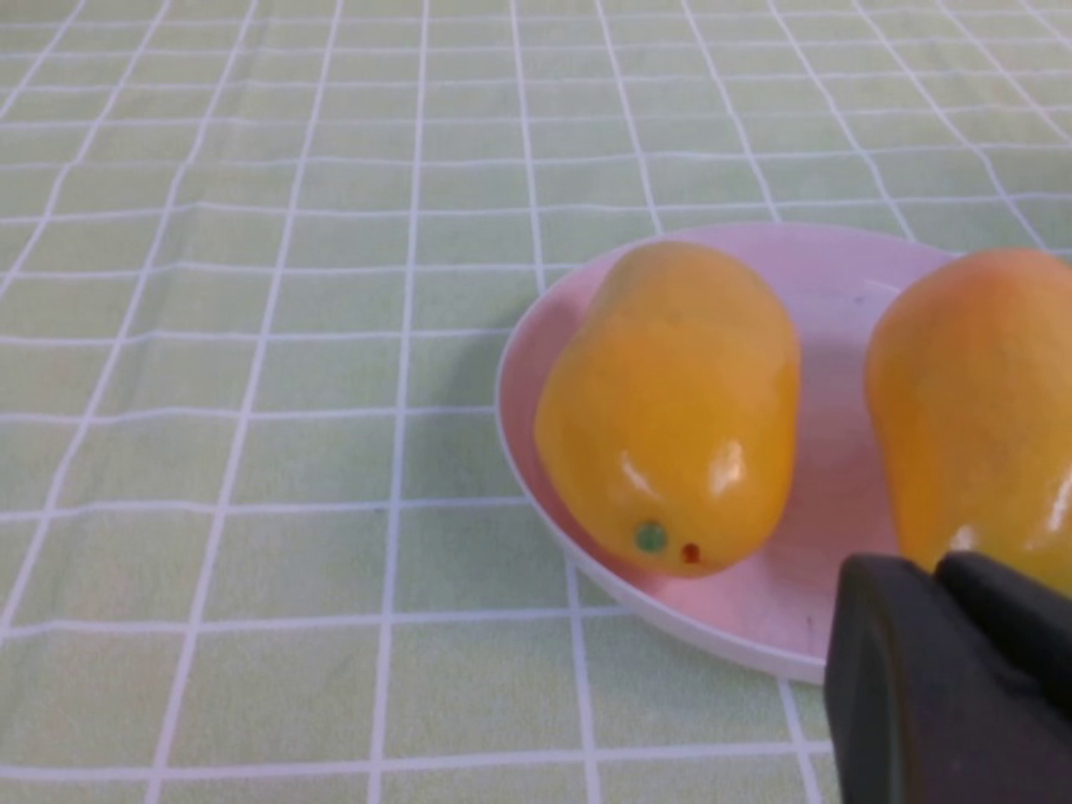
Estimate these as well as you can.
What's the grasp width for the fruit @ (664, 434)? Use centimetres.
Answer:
6.4
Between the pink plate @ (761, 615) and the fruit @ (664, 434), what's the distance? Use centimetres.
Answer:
6.1
